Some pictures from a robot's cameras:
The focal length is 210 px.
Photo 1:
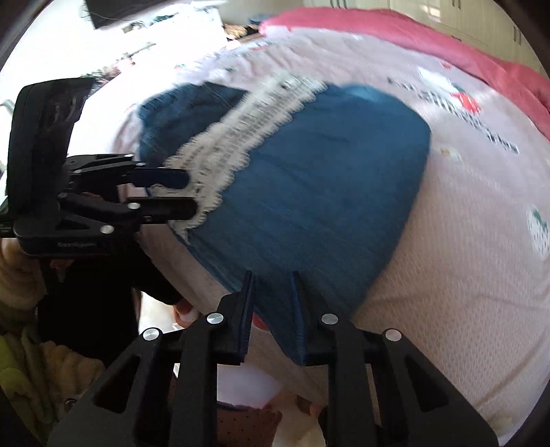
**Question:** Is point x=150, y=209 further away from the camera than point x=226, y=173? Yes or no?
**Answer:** no

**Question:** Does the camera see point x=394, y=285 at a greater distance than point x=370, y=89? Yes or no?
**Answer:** no

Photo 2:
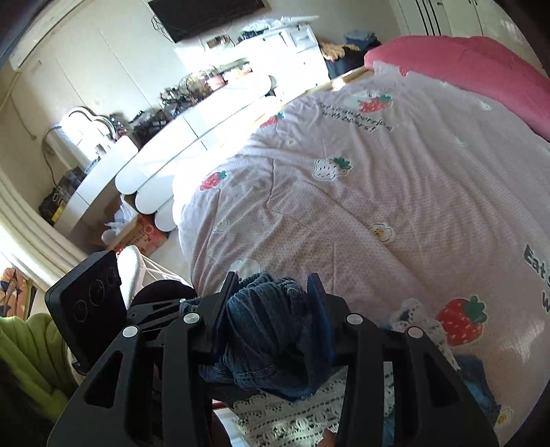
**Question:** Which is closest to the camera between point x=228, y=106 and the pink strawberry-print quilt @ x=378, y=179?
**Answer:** pink strawberry-print quilt @ x=378, y=179

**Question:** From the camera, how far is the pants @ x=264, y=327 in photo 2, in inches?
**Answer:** 3.7

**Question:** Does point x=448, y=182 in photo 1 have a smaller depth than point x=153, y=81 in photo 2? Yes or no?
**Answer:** yes

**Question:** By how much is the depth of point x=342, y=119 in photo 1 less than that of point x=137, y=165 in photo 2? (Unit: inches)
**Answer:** 38.0

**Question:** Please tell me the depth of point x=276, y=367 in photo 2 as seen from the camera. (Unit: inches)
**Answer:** 3.5

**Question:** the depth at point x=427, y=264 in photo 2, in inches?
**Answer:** 7.5

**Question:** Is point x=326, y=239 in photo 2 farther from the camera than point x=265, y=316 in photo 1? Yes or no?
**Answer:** yes

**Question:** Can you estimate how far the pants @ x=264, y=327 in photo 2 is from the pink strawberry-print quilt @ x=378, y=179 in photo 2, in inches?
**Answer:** 11.2

